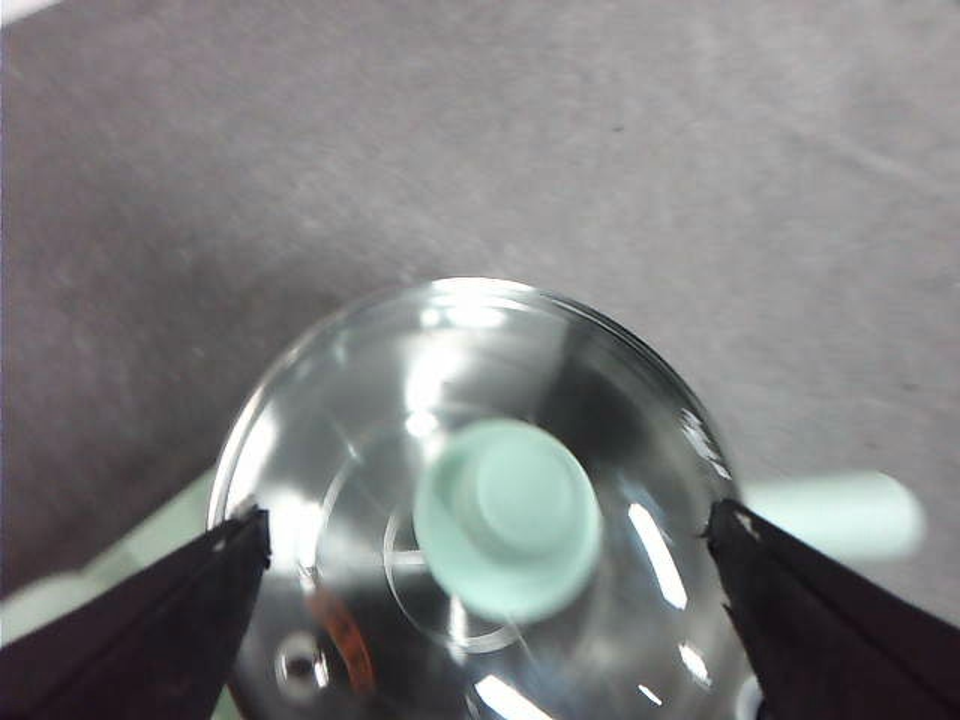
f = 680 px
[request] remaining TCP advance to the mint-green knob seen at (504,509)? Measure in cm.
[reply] 3.4 cm.
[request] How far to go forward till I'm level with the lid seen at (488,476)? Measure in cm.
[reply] 3.7 cm.
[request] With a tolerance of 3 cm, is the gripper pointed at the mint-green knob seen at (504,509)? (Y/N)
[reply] Y.
